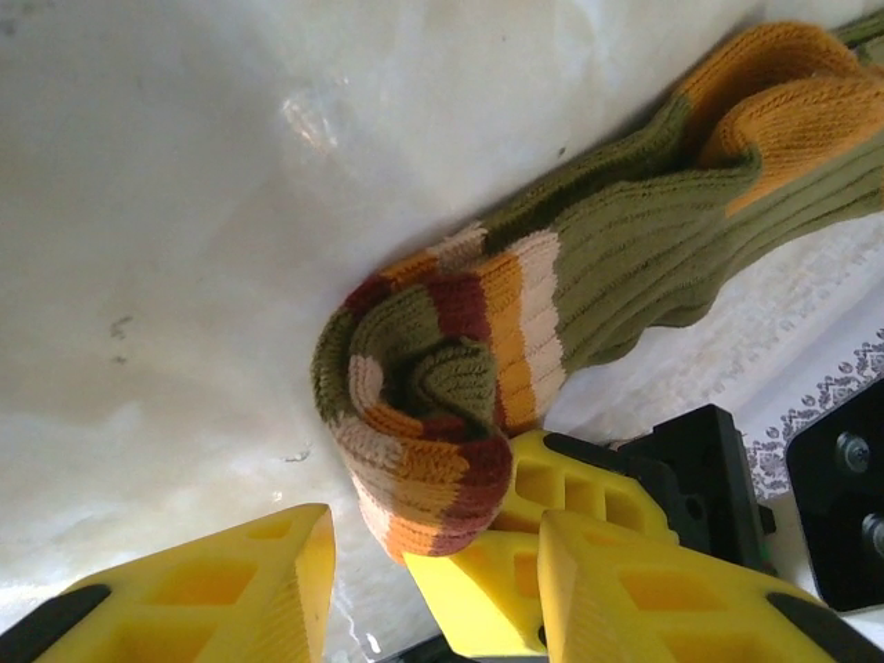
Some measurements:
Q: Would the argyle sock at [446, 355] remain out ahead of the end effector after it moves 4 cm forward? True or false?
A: false
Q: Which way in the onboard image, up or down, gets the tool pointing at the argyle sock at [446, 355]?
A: up
